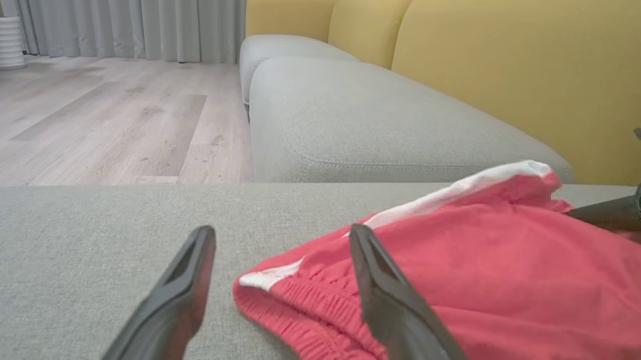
What's the distance from my viewpoint to the waistband at x=316, y=339?
Answer:
approximately 0.155 metres
i need the depth for the spot at pixel x=322, y=248
Answer:
approximately 0.213 metres
Need depth of the spot at pixel x=517, y=309 from the camera.
Answer:
approximately 0.190 metres
Say whether the spot at pixel x=560, y=36 is located less than 0.3 metres from the camera that shot this.
Answer:
no
Need the farther of the spot at pixel x=559, y=329 and the spot at pixel x=532, y=141 from the camera.
Answer:
the spot at pixel x=532, y=141
Which is farther from the spot the photo was taken from, the spot at pixel x=304, y=41 or the spot at pixel x=624, y=166?
Answer:
the spot at pixel x=304, y=41
What's the as-the-crow-flies distance from the spot at pixel x=532, y=141 to the waistband at x=316, y=339?
Answer:
approximately 0.727 metres
